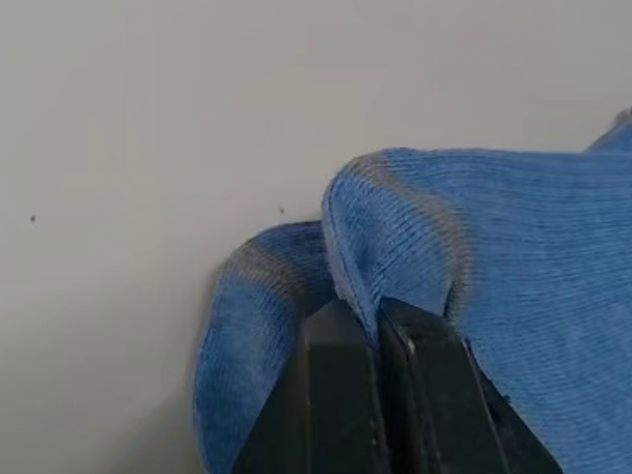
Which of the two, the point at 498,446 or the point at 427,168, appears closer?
the point at 498,446

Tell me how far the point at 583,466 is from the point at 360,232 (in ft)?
0.20

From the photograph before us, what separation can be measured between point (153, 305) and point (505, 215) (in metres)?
0.07

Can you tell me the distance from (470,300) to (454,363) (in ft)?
0.16

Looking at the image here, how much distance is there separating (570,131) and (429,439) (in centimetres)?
17.2

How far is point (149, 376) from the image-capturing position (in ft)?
0.41

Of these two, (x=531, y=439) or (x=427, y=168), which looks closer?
(x=531, y=439)

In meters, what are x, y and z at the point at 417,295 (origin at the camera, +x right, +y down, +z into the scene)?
(0.015, 0.009, 0.103)

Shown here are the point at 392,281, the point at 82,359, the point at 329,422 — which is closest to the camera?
the point at 329,422

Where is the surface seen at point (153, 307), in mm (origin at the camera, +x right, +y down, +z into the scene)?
(-32, 14, 132)

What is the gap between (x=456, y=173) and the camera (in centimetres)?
12.6

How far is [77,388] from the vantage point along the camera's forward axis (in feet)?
0.39

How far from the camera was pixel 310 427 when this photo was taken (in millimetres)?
63

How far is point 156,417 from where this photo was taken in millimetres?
121

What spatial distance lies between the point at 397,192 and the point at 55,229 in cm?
7.1

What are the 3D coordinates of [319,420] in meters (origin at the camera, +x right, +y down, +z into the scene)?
(0.000, 0.018, 0.064)

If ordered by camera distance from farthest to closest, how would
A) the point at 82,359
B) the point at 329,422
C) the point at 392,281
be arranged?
1. the point at 82,359
2. the point at 392,281
3. the point at 329,422

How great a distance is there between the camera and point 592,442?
0.12 m

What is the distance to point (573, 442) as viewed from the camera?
0.12 m

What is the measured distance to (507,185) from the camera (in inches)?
5.08

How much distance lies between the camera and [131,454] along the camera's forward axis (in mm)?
117

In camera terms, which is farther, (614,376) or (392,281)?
(614,376)

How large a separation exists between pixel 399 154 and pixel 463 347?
0.194 ft
